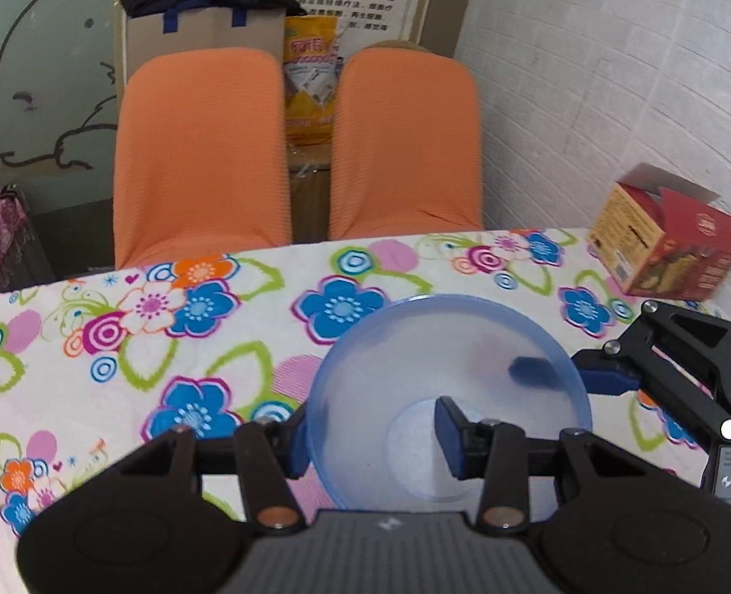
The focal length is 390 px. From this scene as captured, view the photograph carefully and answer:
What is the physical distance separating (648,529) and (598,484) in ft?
0.053

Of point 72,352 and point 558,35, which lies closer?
point 72,352

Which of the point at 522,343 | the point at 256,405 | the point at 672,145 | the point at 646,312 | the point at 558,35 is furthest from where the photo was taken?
the point at 558,35

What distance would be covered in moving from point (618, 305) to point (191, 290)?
49.5 centimetres

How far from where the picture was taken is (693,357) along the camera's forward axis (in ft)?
0.321

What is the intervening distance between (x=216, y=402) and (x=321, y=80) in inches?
38.99

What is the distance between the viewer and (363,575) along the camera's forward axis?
4.5cm

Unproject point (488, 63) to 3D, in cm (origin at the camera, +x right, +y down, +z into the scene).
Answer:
(35.2, -70.4, 95.1)

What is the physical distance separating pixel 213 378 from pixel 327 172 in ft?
2.794

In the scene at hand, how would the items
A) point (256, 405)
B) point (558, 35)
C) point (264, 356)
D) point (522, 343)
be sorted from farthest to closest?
point (558, 35) → point (264, 356) → point (256, 405) → point (522, 343)

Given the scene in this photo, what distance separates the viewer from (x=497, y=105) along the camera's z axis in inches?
37.94

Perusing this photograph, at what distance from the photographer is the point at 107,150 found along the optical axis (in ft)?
3.378

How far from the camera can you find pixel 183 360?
0.289 meters

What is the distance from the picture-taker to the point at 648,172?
39.8cm

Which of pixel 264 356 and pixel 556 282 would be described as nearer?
pixel 264 356

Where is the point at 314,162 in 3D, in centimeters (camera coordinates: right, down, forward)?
(-14.4, -37.3, 101.6)

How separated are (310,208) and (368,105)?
0.387 meters

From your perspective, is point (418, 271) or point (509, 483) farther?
point (418, 271)

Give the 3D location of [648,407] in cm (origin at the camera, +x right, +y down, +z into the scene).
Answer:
(29.0, 11.2, 30.5)

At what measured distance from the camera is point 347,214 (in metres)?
0.827

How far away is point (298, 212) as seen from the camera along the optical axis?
1047 mm

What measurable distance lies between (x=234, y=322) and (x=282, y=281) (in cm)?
6.7

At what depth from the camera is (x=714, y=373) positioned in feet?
0.289
